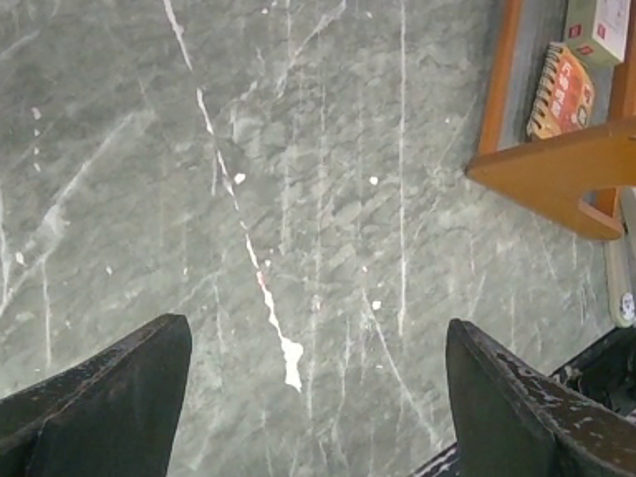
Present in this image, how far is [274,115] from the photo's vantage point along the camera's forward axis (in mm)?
457

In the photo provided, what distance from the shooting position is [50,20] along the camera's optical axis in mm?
382

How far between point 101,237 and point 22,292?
53mm

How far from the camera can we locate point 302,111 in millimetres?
469

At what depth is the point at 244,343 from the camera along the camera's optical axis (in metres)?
0.430

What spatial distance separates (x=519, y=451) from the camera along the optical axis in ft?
0.288

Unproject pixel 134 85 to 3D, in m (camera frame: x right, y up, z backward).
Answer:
(-0.113, 0.094, -0.406)

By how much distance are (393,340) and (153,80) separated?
0.833 ft

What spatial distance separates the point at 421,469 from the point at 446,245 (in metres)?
0.179

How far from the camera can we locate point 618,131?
1.373 ft

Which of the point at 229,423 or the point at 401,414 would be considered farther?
the point at 401,414

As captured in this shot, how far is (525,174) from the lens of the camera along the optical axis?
51.7 centimetres

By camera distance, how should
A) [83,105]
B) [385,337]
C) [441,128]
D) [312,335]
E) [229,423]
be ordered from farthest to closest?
[441,128]
[385,337]
[312,335]
[229,423]
[83,105]

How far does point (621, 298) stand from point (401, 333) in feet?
0.910

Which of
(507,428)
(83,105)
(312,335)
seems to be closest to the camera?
(507,428)

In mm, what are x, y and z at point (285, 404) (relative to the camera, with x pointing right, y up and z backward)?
(-22, -114, -443)

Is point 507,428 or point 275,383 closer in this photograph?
point 507,428

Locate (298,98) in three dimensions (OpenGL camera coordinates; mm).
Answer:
(-13, 100, -469)

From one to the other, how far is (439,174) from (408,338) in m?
0.138

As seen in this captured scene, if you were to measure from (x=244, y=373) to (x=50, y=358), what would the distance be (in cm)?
12.1

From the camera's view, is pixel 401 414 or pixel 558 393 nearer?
pixel 558 393

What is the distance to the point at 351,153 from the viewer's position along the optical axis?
1.604 feet

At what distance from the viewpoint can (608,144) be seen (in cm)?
43.5
